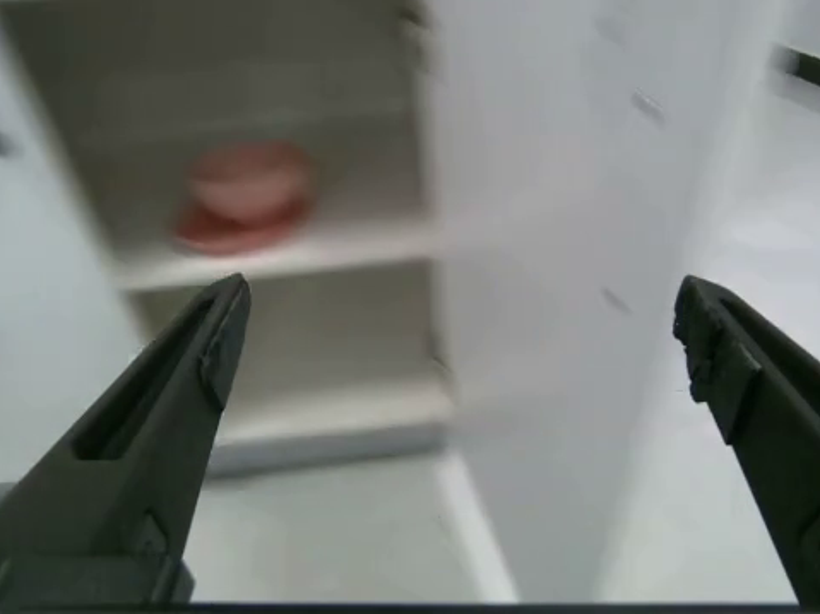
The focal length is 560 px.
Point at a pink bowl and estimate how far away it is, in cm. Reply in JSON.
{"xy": [242, 192], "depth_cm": 65.3}
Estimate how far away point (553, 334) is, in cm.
39.5
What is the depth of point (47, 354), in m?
0.67
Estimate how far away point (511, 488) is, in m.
0.58
